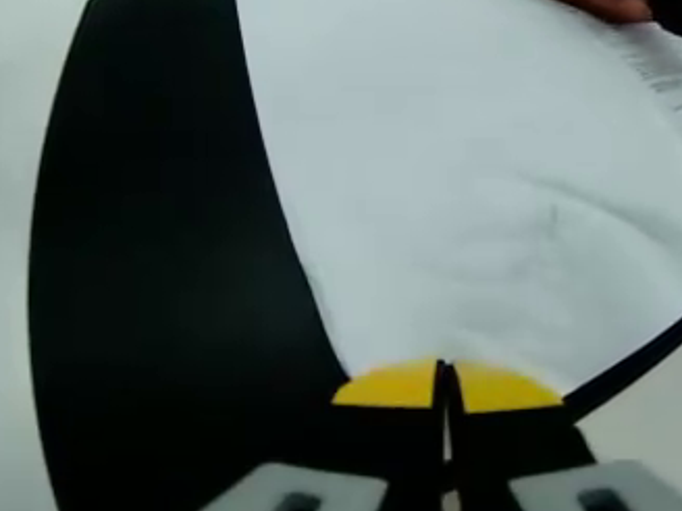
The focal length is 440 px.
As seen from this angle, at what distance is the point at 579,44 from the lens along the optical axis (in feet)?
0.65

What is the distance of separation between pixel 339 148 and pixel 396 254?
5.1cm

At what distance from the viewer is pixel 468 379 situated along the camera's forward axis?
103 millimetres

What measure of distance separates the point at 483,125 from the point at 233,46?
0.434 feet

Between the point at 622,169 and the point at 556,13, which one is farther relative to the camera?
the point at 556,13

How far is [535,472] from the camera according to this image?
7.0 centimetres

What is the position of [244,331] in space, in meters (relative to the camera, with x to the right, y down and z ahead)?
(-0.031, 0.025, 0.137)

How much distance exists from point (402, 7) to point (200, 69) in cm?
11.8

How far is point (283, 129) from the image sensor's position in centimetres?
17.4

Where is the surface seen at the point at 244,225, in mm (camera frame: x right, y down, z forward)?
(-35, -10, 154)

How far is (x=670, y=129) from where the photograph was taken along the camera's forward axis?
0.17 meters

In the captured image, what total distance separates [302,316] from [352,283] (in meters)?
0.02

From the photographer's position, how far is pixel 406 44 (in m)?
0.20

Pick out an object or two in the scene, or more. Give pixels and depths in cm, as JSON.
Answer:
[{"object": "blank page", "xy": [479, 138], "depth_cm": 16.8}]

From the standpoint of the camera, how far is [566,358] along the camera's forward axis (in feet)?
0.41

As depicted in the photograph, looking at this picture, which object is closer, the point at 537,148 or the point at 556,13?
the point at 537,148

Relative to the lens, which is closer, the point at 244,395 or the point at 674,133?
the point at 244,395

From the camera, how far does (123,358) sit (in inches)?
5.17
